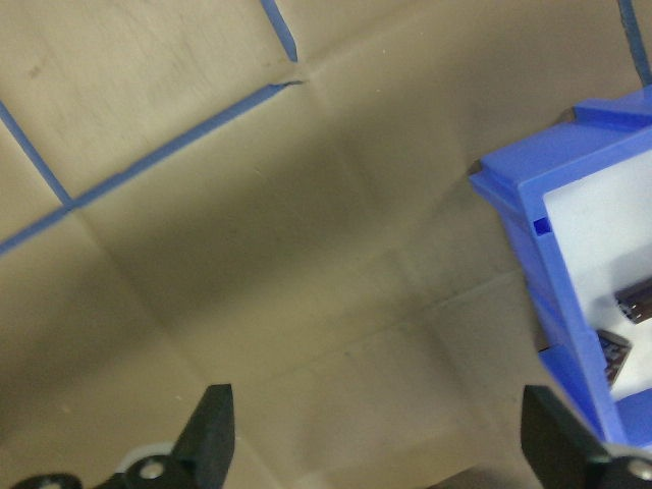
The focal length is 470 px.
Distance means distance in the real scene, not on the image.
pixel (224, 109) to pixel (338, 423) straight line ... 0.327 m.
pixel (404, 345)-pixel (551, 249) closer to camera ... Pixel (551, 249).
pixel (404, 345) distance from pixel (197, 437) ... 0.364 m.
pixel (561, 188)–pixel (551, 249) distance ... 0.119 m.
pixel (224, 109) observed depth ... 0.395 m.
